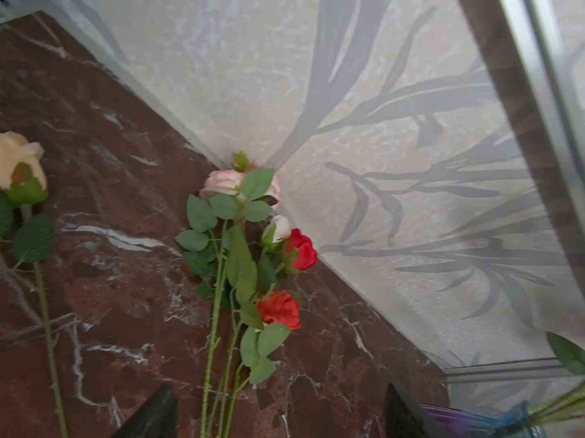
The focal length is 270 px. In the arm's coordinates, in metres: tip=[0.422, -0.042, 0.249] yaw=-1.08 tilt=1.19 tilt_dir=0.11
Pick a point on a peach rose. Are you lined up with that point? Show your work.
Peach rose: at (4, 161)
Going straight down, the gripper lands at: (89, 422)
Gap right in the picture ≈ -0.129 m
Gap up in the picture ≈ 0.171 m
Picture right, in the arm's axes = (cos(yaw), sin(yaw)) = (cos(-1.08), sin(-1.08)) = (0.471, -0.882)
Picture up, in the arm's axes = (-sin(yaw), cos(yaw)) = (0.882, 0.471)
Move = gap right · picture right + gap up · picture up = -0.129 · (0.471, -0.882) + 0.171 · (0.882, 0.471) = (0.090, 0.194) m
New position = tip + move = (0.422, -0.042) + (0.090, 0.194) = (0.512, 0.152) m
Distance to move = √(0.090² + 0.194²) = 0.214 m
Lined up (within 0.02 m)? 0.214 ≥ 0.02, so no
